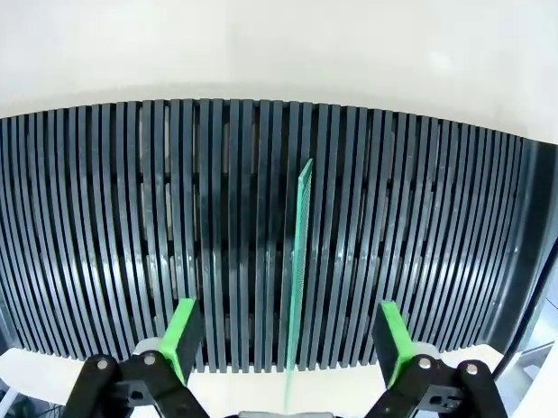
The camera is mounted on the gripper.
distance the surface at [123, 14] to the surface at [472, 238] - 10.8 in.
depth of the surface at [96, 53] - 6.4 in.
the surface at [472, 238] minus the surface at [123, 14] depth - 1.5 in.
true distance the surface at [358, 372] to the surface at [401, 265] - 4.3 in.
